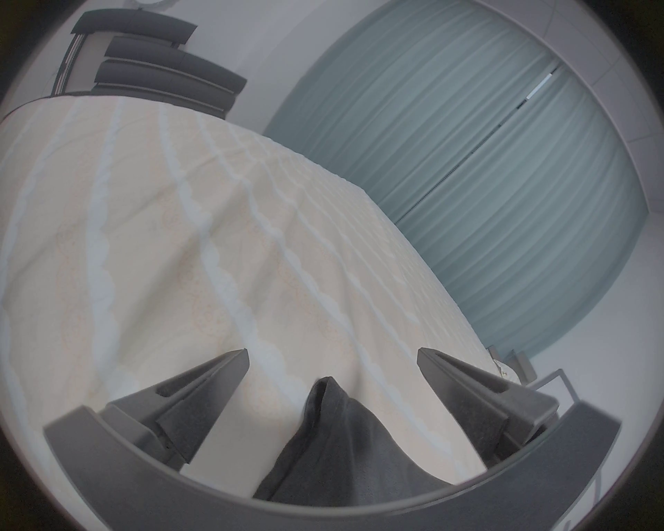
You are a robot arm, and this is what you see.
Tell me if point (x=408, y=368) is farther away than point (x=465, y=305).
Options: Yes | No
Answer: No
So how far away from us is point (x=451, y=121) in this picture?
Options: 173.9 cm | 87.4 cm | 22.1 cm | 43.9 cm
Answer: 87.4 cm
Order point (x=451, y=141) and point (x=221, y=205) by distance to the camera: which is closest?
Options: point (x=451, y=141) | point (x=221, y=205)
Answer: point (x=221, y=205)
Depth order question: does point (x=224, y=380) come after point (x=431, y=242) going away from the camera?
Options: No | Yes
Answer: No
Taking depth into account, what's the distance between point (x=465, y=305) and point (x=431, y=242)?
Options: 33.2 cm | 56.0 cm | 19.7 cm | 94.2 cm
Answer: 56.0 cm
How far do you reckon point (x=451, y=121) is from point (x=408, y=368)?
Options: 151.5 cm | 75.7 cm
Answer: 151.5 cm
